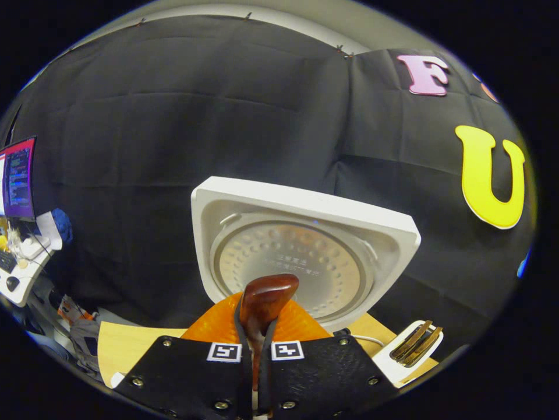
**Question:** In this picture, how far from the camera is pixel (362, 114)? Report lengths in inches.
**Answer:** 21.5 inches

**Question:** Taking pixel (371, 133) as the closer one, how much farther is pixel (229, 158)? Report lengths in inches.
**Answer:** 4.7 inches

**Question:** depth of pixel (251, 134)
Report lengths in inches.
**Answer:** 26.0 inches

**Question:** Tell me the distance from the viewpoint to pixel (339, 125). Report lengths in inches.
**Answer:** 24.3 inches

**Question:** How far from pixel (229, 158) is pixel (339, 125)? Report lengths in inches.
**Answer:** 17.6 inches

**Question:** From where this photo was taken, how far away is pixel (223, 152)? Report lengths in inches.
**Answer:** 25.5 inches

**Question:** What is the depth value of pixel (193, 293)? Report lengths in inches.
**Answer:** 28.0 inches

